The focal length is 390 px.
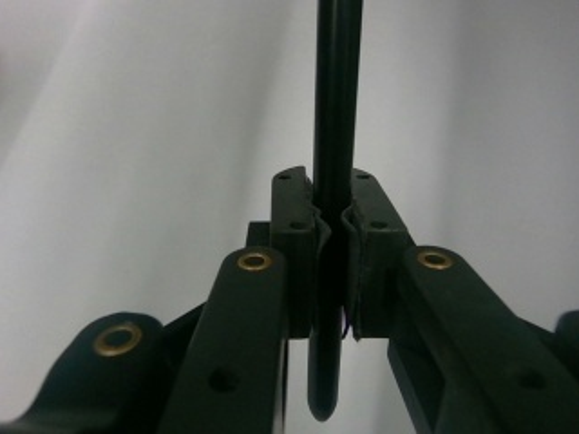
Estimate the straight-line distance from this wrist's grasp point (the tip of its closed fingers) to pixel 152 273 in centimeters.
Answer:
8.7

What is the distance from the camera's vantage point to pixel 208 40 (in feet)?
0.689

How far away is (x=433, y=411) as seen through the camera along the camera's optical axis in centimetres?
6.4

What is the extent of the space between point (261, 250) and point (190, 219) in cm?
10.0

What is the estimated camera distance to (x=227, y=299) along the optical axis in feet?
0.214

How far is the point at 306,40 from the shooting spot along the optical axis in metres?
0.207

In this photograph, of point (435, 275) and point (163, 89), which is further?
point (163, 89)

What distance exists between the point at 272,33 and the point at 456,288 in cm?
18.6

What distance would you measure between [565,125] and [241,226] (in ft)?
0.514

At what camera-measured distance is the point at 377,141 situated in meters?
0.181

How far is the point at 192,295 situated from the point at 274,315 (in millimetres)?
105

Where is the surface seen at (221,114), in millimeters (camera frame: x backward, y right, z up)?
(-191, -33, 50)

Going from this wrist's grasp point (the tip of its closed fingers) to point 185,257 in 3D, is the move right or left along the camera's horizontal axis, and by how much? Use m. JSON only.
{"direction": "left", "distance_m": 0.049}

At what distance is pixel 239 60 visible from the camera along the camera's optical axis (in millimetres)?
204

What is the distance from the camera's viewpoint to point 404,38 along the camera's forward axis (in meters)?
0.205

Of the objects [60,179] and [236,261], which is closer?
[236,261]

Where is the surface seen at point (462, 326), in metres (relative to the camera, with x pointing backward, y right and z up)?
(-0.057, 0.025, -0.016)

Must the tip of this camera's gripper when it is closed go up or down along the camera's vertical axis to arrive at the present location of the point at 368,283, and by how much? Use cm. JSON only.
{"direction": "down", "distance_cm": 1.8}

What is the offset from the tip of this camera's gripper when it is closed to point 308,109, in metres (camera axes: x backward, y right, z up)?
(-0.083, 0.004, 0.047)

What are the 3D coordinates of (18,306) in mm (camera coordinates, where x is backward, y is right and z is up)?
(-159, -110, -36)

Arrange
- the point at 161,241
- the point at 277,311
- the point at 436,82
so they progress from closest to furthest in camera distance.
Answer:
1. the point at 277,311
2. the point at 161,241
3. the point at 436,82

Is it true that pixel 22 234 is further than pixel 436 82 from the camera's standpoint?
No

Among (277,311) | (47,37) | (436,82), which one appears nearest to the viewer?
(277,311)

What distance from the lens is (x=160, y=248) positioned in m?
0.166

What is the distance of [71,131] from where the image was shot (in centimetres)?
19.2

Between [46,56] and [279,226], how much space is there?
20.4 cm

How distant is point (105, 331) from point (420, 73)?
18.8 centimetres
